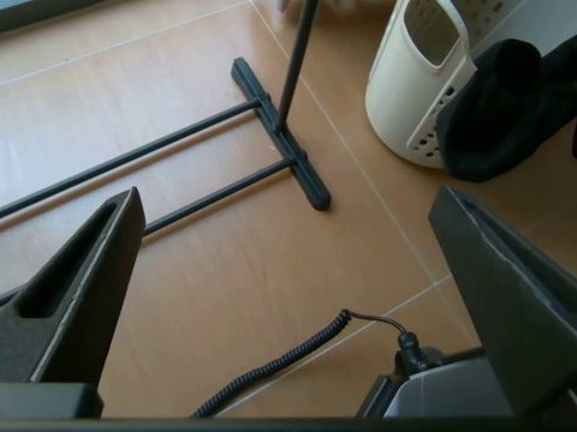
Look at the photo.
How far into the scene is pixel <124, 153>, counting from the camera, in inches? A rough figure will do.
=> Approx. 36 in
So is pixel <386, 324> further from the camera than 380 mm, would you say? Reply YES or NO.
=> YES
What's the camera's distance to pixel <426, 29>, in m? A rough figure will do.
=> Approx. 0.77 m
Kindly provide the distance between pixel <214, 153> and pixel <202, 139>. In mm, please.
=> Approx. 48 mm
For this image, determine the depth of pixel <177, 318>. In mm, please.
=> Approx. 805 mm
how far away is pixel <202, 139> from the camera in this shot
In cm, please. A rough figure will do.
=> Approx. 96 cm
